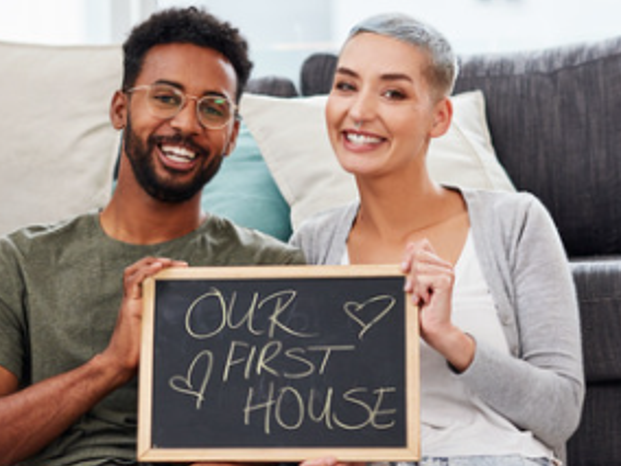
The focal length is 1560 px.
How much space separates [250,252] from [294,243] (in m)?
0.13

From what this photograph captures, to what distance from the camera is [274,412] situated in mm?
1820

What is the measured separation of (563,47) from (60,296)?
4.23 feet

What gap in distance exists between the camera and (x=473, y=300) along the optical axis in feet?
6.32

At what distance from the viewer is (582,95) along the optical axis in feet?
9.12

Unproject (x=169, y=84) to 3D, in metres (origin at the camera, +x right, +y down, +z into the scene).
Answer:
(-0.17, -0.18, 1.87)

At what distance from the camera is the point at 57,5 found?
3.70 metres

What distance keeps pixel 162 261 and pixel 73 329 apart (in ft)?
0.52

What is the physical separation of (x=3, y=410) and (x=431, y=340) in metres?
0.50

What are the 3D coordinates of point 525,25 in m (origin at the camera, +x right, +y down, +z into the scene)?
(0.48, -0.46, 3.55)

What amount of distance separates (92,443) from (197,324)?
0.20 m

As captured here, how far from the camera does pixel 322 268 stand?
72.8 inches

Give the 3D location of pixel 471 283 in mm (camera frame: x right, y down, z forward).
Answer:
(197, 62, 1938)

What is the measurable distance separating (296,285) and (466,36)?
1.82m

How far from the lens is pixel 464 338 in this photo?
71.3 inches

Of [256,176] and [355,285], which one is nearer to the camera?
[355,285]

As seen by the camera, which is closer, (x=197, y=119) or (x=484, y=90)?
(x=197, y=119)

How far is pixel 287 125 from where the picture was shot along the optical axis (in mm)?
2620

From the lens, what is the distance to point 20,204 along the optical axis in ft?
8.79

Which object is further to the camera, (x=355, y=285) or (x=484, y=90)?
(x=484, y=90)

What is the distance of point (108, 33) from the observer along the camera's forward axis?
11.9ft
